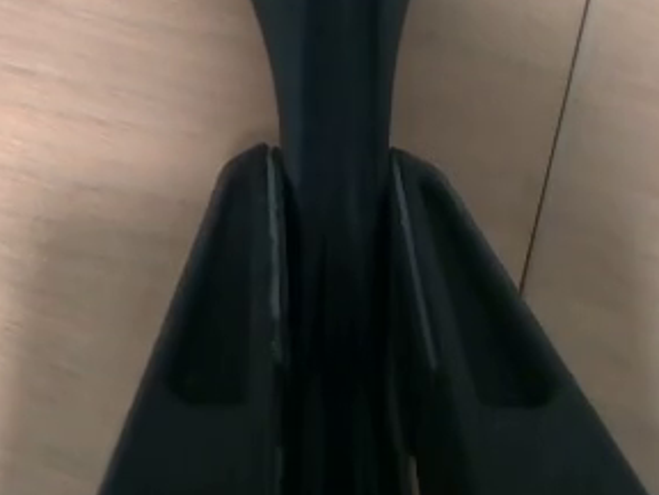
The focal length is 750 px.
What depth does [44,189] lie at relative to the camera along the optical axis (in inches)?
4.83

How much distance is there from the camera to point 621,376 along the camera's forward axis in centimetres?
12.9

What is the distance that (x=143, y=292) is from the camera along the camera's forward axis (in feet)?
0.41

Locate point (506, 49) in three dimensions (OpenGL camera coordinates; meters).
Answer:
(0.031, 0.036, -0.133)

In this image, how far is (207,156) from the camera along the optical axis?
0.12 metres

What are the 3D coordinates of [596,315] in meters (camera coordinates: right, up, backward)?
(0.045, -0.011, -0.130)

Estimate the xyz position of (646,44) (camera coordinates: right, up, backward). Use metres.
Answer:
(0.057, 0.037, -0.135)

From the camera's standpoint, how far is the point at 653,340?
0.427ft

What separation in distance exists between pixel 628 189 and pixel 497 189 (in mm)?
22

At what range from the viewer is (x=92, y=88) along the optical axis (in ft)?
0.41

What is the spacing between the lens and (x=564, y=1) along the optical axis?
136 mm

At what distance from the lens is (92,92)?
0.12m

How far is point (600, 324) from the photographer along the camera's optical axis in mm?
130
